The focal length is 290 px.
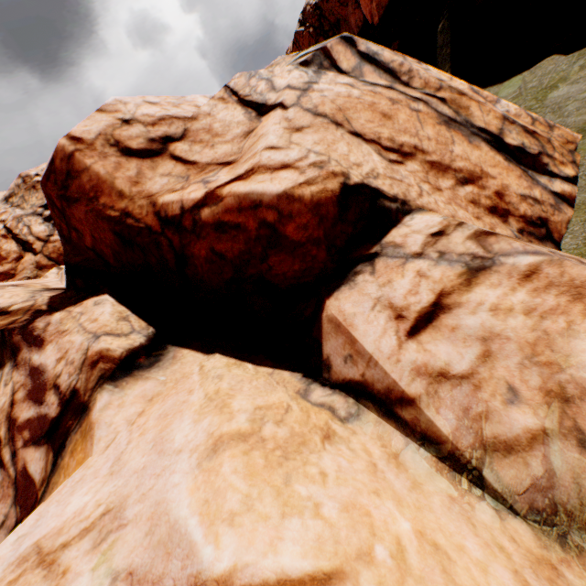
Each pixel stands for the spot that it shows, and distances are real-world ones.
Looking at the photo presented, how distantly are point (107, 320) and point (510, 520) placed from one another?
5.84m

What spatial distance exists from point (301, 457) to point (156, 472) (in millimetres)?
1480

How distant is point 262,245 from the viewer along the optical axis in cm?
483

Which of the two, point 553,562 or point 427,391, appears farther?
point 427,391

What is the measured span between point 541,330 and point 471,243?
147 cm

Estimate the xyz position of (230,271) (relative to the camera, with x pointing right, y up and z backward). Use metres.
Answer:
(-1.18, 0.40, -5.49)

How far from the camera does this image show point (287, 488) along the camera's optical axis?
2.62 metres

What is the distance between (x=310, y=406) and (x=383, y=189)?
3.86m

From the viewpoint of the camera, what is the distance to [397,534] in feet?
7.75

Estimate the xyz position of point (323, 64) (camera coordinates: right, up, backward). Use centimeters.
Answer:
(78, 580, -744)

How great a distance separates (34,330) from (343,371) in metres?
5.40

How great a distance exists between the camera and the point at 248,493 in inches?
98.7

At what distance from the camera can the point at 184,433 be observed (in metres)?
3.39

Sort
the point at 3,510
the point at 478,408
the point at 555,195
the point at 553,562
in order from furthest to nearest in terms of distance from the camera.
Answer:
the point at 555,195 → the point at 3,510 → the point at 478,408 → the point at 553,562

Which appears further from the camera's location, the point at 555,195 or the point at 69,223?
the point at 555,195

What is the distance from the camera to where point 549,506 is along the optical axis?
252 cm

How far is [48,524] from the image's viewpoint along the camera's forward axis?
2777 mm

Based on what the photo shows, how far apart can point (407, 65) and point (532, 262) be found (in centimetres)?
723

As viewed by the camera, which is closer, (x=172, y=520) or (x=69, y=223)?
(x=172, y=520)

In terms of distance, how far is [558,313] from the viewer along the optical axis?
320 cm

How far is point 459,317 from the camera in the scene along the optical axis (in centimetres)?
364

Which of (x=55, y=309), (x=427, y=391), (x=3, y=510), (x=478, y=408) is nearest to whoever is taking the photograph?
(x=478, y=408)

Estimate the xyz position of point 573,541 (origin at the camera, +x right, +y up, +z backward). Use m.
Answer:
(2.27, -2.01, -2.37)
